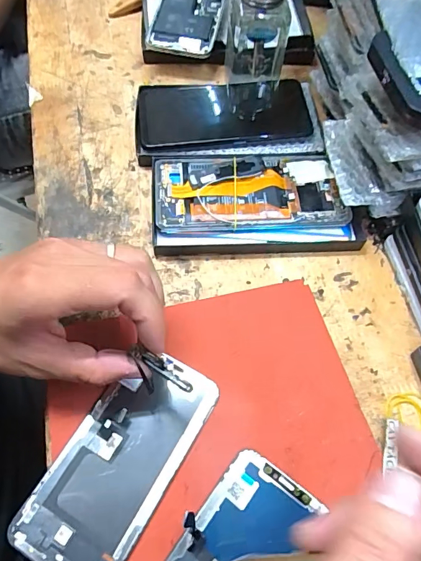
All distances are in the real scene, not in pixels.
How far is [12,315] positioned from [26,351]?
30mm

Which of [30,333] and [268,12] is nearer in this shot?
[30,333]

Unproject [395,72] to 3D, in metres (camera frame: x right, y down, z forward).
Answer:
(0.116, -0.130, 0.266)

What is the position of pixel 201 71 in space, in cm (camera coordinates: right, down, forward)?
(-1.0, -22.9, 46.0)

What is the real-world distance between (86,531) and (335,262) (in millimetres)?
261

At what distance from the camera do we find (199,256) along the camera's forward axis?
13.33 inches

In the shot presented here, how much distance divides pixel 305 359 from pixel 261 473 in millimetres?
83

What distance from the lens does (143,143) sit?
0.378 meters

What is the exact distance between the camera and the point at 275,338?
0.982ft

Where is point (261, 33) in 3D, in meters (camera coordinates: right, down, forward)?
(0.046, -0.223, 0.381)

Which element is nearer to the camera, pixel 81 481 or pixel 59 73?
pixel 81 481

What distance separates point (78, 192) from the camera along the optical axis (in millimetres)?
368

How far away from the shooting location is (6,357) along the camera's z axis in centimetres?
22.4

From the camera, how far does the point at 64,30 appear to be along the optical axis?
479 mm

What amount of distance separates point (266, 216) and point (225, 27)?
0.252 m

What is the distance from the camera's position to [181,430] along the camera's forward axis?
0.267 metres

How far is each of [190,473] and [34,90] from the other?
395 millimetres

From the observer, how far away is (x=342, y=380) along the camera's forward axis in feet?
0.948

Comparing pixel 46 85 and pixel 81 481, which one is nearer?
pixel 81 481

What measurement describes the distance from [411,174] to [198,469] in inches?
9.75

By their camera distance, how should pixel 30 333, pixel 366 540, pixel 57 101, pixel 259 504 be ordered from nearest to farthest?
pixel 366 540 < pixel 30 333 < pixel 259 504 < pixel 57 101

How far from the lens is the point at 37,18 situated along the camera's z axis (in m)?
0.489

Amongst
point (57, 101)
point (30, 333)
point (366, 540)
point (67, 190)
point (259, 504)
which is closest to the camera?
point (366, 540)
